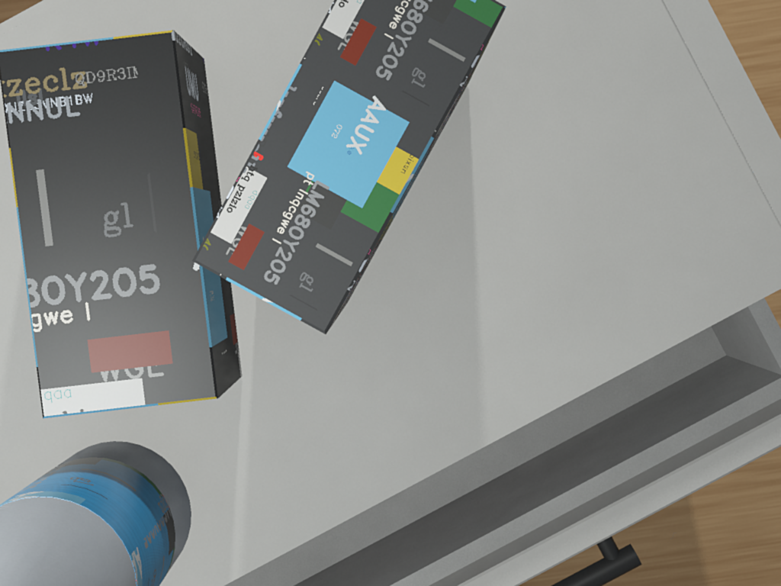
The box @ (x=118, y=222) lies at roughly 45.9 cm from the camera.
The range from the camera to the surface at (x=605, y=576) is 61.6 cm.
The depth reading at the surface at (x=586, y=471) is 59.7 cm.
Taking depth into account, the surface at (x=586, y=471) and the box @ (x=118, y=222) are 25.0 cm apart.
